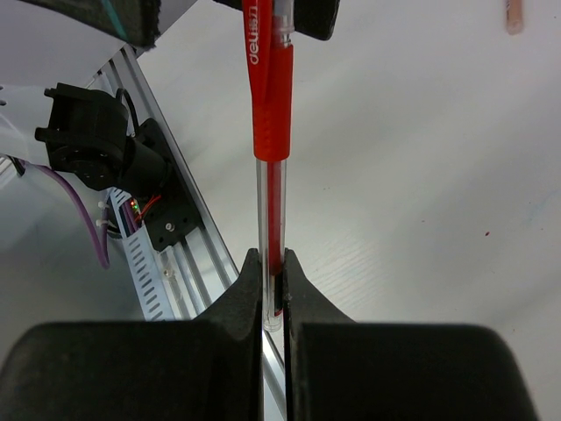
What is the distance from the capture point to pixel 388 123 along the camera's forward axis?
337 mm

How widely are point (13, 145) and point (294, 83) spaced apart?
0.292 meters

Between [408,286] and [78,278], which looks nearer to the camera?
[408,286]

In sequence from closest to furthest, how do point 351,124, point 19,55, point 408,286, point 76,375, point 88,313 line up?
1. point 76,375
2. point 408,286
3. point 351,124
4. point 88,313
5. point 19,55

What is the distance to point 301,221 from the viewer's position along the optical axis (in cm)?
34.6

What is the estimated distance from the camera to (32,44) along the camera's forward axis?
54.2 centimetres

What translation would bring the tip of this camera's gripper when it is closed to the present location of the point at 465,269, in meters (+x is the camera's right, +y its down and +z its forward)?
(0.149, 0.025, 0.120)

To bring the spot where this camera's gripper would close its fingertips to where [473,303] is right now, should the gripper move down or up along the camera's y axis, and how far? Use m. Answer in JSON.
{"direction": "down", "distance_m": 0.049}

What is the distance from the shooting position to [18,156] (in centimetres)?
32.1

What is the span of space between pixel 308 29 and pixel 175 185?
1.158ft

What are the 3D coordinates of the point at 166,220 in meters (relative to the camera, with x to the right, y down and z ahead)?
(-0.136, 0.011, 0.413)

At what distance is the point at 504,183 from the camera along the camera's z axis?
275 mm

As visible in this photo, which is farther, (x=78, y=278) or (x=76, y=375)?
(x=78, y=278)

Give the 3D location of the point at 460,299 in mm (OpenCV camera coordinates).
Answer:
(141, 68, 264)

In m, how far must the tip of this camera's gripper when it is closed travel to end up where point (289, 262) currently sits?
0.022

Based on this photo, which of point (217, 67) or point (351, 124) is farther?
point (217, 67)

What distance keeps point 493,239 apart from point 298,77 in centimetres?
27.0

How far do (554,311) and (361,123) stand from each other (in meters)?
0.224

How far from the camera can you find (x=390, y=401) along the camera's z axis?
3.0 cm

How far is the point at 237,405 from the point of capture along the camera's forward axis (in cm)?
5.3

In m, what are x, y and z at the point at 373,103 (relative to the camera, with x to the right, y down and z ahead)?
(0.098, -0.111, 0.351)

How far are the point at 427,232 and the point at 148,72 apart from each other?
0.484 meters

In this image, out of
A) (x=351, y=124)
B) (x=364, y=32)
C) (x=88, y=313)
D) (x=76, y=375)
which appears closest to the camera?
(x=76, y=375)

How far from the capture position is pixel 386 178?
1.053ft

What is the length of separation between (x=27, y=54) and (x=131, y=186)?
0.355 metres

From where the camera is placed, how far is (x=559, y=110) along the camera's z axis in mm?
274

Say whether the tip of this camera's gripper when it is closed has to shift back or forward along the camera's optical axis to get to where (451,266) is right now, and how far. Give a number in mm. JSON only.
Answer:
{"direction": "forward", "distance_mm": 125}
